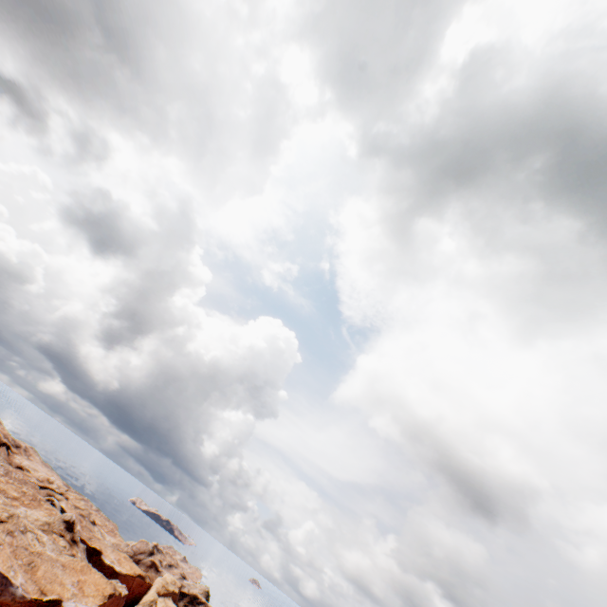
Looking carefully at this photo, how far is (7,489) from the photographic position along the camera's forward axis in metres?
49.1

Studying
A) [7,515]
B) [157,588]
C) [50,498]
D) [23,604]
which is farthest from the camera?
[157,588]

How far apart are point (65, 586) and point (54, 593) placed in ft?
15.6

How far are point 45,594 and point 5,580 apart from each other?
17.7 feet

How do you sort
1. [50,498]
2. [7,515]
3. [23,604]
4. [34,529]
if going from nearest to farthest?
[23,604], [7,515], [34,529], [50,498]

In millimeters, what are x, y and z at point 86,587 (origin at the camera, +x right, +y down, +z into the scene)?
(-26755, 35068, 37469)

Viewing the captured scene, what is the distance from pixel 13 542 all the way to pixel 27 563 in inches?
115

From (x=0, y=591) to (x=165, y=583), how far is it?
51.9 meters

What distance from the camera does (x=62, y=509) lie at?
57.0 m

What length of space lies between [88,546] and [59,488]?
1932cm

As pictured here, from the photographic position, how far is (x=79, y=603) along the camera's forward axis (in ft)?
113

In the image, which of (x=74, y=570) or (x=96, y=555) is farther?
(x=96, y=555)

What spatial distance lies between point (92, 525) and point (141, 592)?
17.8m

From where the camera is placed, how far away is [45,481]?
68.1m

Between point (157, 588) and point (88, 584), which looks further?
point (157, 588)

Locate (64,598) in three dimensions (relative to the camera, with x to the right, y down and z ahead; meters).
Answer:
(-25.69, 31.70, 32.56)

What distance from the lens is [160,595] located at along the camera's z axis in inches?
2514

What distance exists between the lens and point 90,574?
40.1 metres

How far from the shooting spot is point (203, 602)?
72.1m

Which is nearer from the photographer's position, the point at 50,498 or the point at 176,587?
the point at 50,498

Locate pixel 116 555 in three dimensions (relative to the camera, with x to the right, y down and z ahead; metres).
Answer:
(-39.62, 53.26, 64.19)

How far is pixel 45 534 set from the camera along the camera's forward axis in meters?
46.9

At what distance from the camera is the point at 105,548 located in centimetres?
6456
